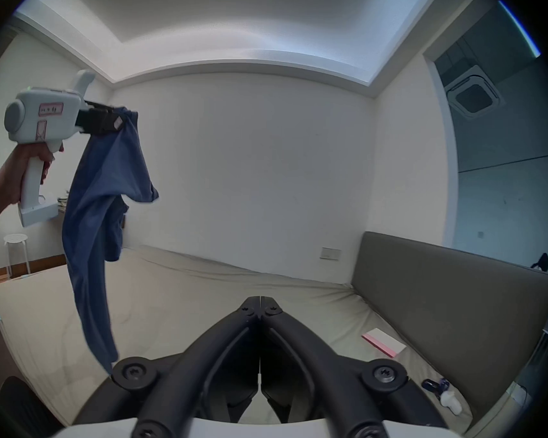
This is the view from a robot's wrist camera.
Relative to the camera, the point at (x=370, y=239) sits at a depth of 130.8 centimetres.
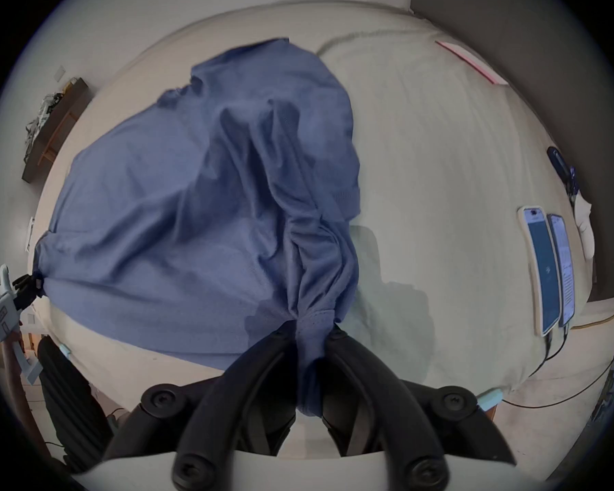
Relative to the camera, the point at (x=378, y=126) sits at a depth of 15.5 centimetres.
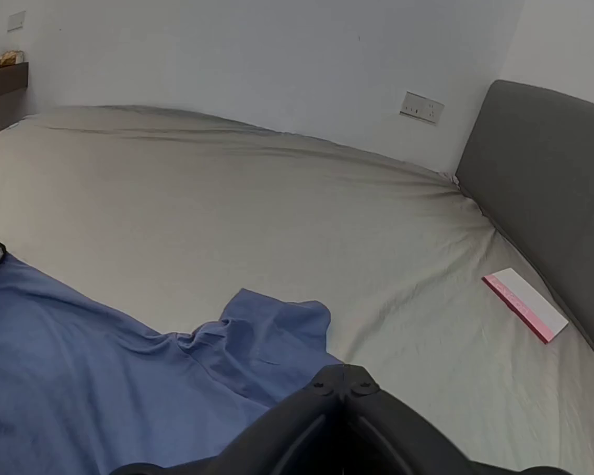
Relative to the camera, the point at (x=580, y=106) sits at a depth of 49.5 centimetres.
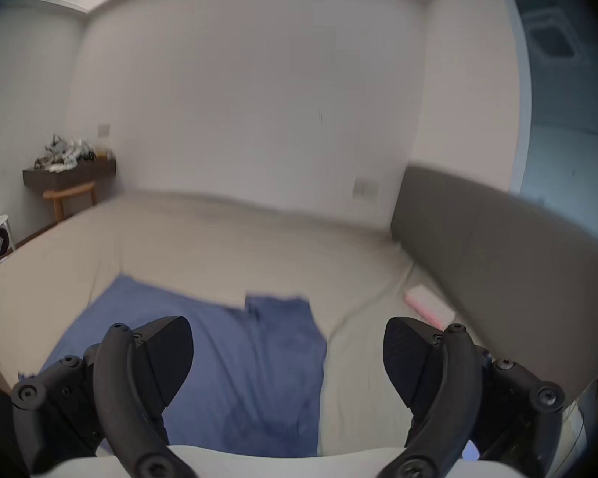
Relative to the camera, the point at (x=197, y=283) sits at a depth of 60.9 centimetres.
